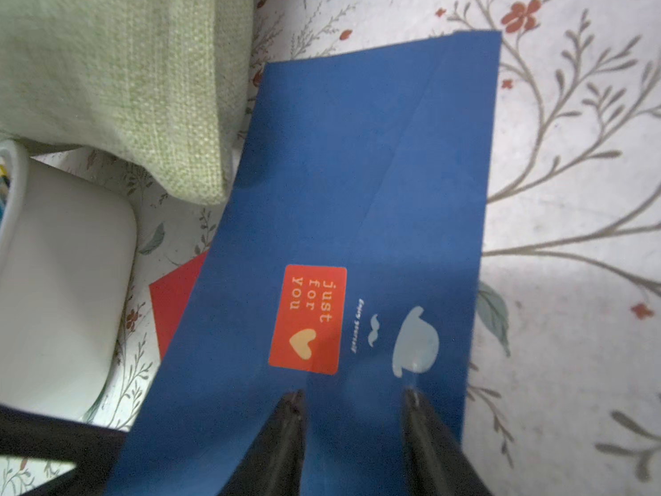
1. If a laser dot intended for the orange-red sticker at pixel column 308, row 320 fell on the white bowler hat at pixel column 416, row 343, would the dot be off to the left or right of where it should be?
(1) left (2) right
(2) right
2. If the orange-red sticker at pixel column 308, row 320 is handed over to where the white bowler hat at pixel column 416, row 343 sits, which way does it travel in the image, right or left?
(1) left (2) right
(2) right
